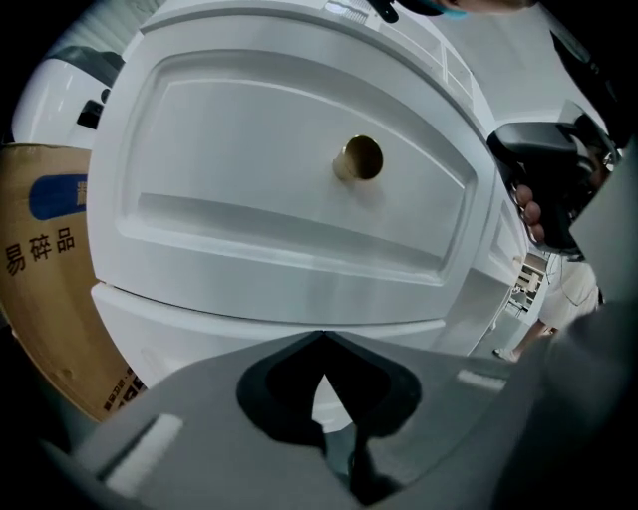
**need distance the point at x=260, y=289 to the round brass knob near x=359, y=157
Answer in centimeters. Answer in JSON.**
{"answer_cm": 9}

**Tell me the distance between the point at x=359, y=356 and the drawer near x=269, y=219. Answer in centimeters. Answer in JSON.**
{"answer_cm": 9}

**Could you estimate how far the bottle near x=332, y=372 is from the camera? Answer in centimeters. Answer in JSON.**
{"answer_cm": null}

**Please tell me whether the point at x=310, y=124 or the point at x=334, y=274 is farther from the camera. Answer in JSON.**
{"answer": "point at x=334, y=274"}

